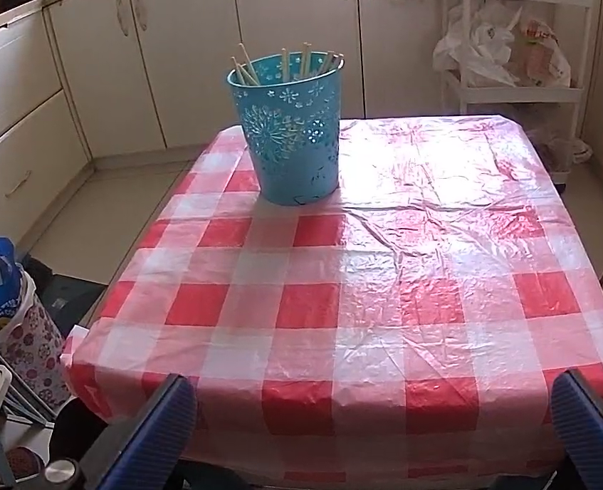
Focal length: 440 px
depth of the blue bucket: 0.461 meters.
